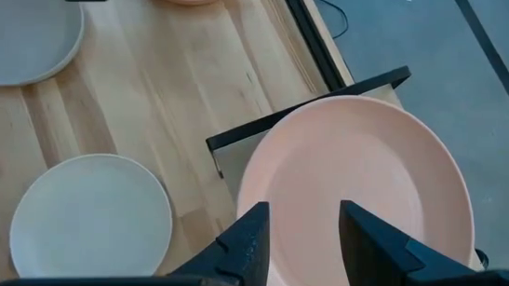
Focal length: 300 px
1. By how much should the gripper move forward to bring its tips level with the white plate at column 91, row 226? In inches, please.
about 9.4 inches
2. The white plate at column 91, row 226 sits on which side of the fingers, left or right?
left
3. How far left or right of the fingertips is the pink plate at column 350, row 149? In inches, please.
right 2.1 inches
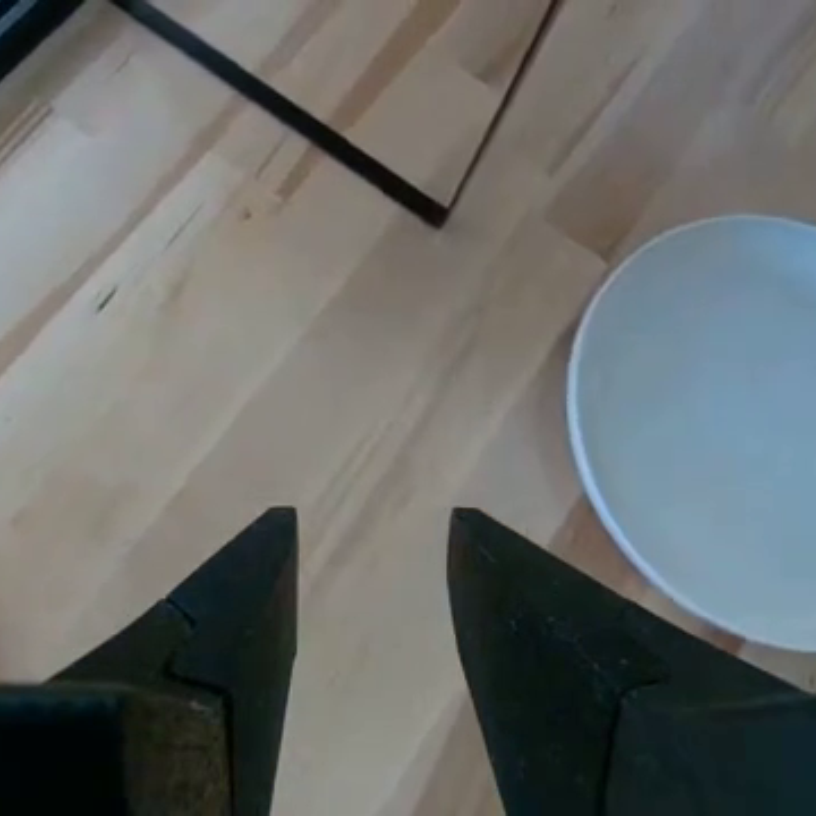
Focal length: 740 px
4. By how much should the gripper move forward to bring its tips level with the white plate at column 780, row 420? In inches, please.
about 8.2 inches
5. The white plate sits on which side of the fingers, left or right?
right
